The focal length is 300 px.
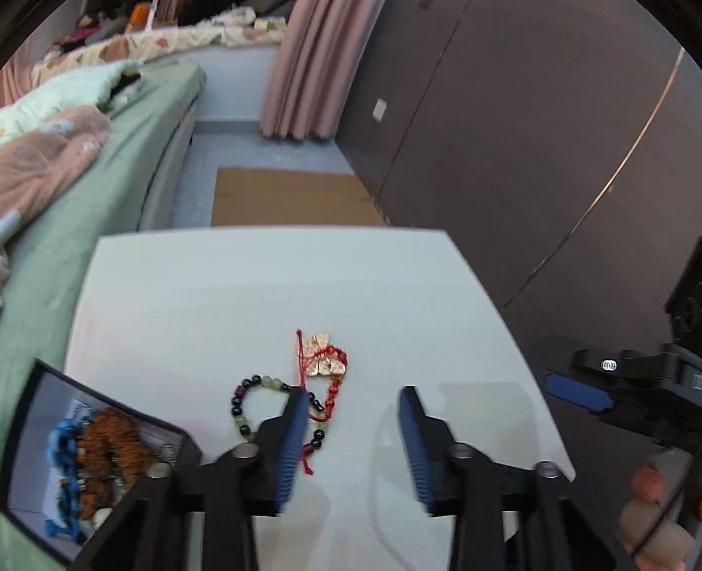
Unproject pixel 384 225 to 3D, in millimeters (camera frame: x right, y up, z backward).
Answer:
(132, 243, -1179)

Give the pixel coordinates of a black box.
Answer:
(93, 469)

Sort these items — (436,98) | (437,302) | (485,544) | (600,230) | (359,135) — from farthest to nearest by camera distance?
(359,135)
(436,98)
(600,230)
(437,302)
(485,544)

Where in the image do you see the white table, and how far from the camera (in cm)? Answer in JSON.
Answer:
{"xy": [204, 295], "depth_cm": 23.0}

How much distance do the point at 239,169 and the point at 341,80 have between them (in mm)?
704

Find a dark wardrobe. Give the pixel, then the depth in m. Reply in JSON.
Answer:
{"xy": [542, 126], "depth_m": 0.526}

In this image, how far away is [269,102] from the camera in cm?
125.3

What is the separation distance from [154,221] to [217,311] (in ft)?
1.58

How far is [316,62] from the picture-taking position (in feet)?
3.74

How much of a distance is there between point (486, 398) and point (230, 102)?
171.6 cm

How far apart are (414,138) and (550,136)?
557mm

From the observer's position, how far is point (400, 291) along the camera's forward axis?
0.30 meters

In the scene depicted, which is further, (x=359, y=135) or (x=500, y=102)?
(x=359, y=135)

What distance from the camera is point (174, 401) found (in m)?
0.17

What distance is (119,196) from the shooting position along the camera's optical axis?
1.036 ft

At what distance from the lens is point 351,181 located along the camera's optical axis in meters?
1.37

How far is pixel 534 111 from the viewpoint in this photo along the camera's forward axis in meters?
0.54

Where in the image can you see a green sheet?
[84, 213]

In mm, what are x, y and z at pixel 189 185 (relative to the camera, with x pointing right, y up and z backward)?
(-647, 419, -1032)

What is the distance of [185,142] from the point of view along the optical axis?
95.0 cm

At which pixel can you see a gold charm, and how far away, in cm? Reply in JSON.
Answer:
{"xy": [325, 361], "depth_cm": 21.9}
